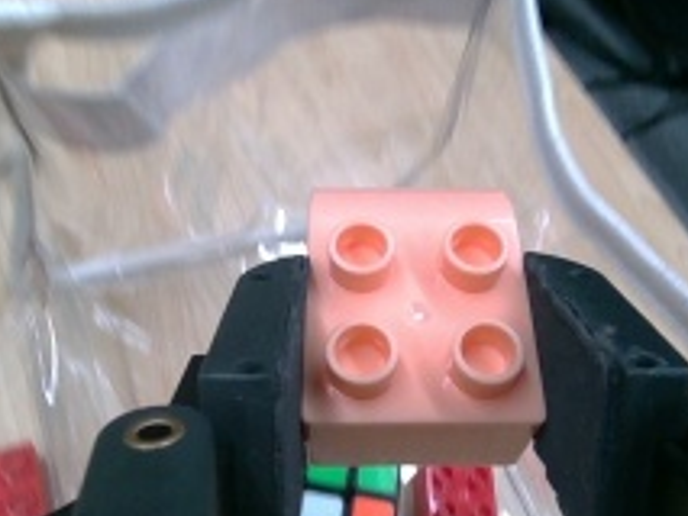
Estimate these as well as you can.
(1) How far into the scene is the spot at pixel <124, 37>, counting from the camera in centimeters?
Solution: 15.8 centimeters.
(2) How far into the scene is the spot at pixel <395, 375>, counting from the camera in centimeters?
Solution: 9.5 centimeters.
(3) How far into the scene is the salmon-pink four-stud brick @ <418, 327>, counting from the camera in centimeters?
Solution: 9.9 centimeters.
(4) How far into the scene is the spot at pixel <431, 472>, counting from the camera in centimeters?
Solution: 30.2 centimeters.
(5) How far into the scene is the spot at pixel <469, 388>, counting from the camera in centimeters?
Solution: 9.1 centimeters.
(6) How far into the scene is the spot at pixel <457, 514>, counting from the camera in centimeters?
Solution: 29.2 centimeters.
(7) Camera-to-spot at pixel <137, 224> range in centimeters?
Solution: 36.4 centimeters.
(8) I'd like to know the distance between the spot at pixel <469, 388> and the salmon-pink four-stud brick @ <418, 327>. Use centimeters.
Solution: 1.2 centimeters.
